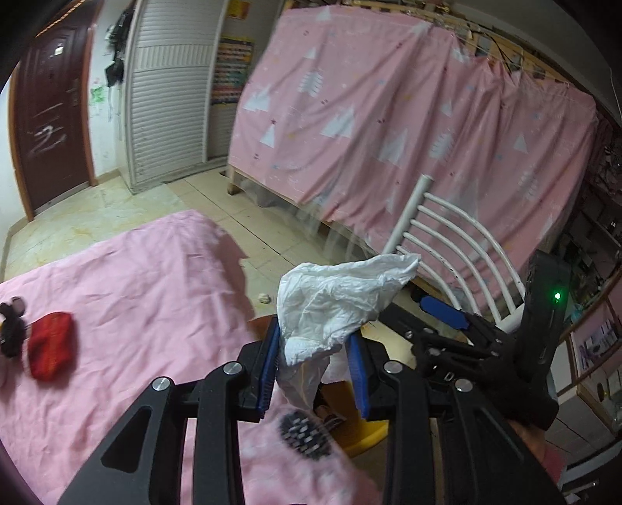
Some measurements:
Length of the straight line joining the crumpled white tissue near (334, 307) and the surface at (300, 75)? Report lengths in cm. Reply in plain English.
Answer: It comes to 147.9 cm.
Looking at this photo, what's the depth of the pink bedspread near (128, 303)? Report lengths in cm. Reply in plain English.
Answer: Maybe 18.7 cm.
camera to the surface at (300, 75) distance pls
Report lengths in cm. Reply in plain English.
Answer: Looks like 106.3 cm.
